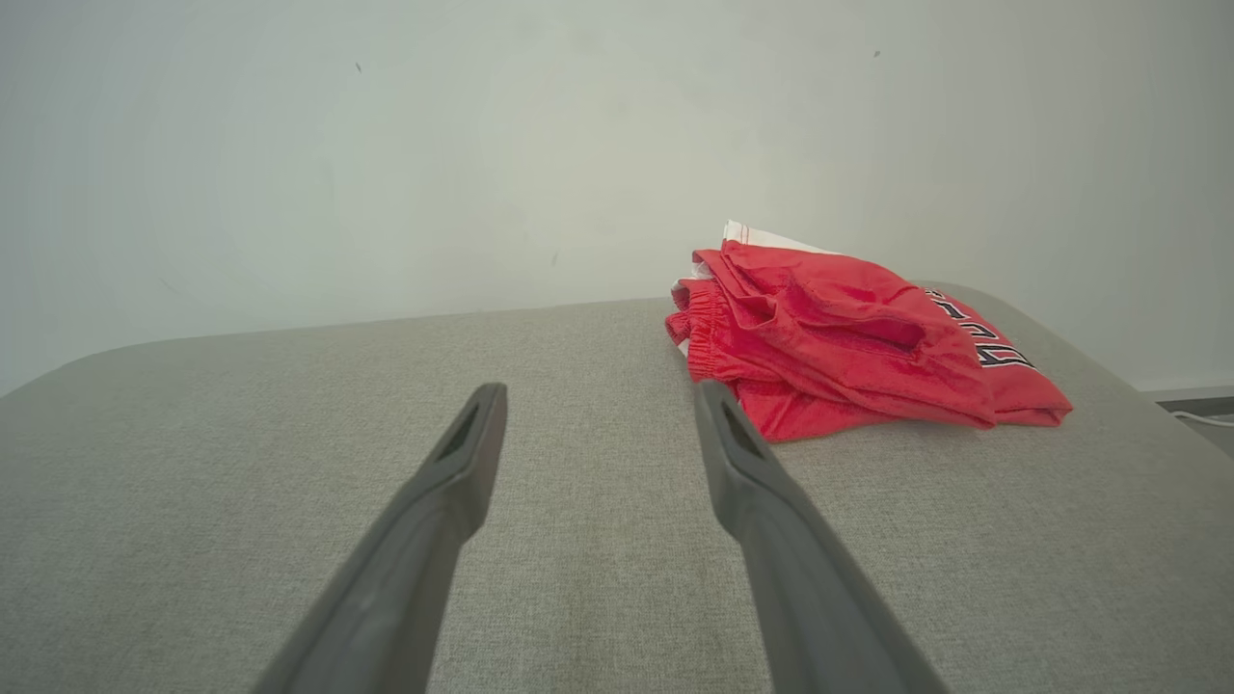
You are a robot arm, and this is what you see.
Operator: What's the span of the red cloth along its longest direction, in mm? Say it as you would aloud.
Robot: Two hundred twenty-three millimetres
